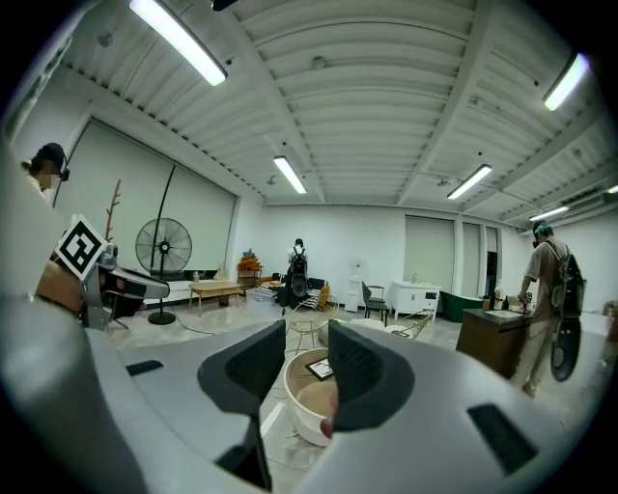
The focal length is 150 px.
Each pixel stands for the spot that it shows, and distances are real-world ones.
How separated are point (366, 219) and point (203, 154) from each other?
3.827 m

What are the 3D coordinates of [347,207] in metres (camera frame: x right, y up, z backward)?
(1.033, 1.154, -3.650)

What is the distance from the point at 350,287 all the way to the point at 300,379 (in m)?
2.681

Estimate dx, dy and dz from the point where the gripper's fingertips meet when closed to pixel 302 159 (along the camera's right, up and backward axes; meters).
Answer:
(-0.071, 1.508, -1.961)

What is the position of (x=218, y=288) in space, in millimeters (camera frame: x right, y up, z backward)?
(-1512, -614, -2222)

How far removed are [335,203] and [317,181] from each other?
3.074ft

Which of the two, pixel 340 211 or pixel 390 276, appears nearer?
pixel 390 276

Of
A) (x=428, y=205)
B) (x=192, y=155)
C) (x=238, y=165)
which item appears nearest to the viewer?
(x=192, y=155)

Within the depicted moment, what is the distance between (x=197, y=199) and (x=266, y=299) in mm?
2516

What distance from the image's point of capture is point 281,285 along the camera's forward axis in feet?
11.670

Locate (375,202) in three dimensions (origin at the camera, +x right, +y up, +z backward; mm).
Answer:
(1652, 1222, -3277)

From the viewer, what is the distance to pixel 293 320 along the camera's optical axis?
95.02 inches

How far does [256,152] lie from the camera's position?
2.176 meters

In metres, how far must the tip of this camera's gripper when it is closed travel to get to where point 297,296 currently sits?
3.059

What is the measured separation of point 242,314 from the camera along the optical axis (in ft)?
7.691

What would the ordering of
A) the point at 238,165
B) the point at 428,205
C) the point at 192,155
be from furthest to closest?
the point at 428,205 > the point at 238,165 > the point at 192,155

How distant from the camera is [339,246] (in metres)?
3.602

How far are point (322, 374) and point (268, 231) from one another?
394.4 cm

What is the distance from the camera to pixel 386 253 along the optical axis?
3.264 metres

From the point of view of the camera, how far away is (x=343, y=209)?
3.673 m

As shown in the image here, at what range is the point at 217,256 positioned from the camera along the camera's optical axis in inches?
122.74

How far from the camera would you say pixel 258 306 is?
9.355 feet

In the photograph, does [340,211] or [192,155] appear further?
[340,211]

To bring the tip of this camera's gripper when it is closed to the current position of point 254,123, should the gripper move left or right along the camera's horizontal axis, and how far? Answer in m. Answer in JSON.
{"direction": "left", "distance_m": 0.711}

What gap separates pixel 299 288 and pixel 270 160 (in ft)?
8.356

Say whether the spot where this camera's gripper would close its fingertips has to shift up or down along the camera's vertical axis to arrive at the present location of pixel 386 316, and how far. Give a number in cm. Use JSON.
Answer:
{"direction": "down", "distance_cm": 106.9}

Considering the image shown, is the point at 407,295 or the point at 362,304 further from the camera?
the point at 362,304
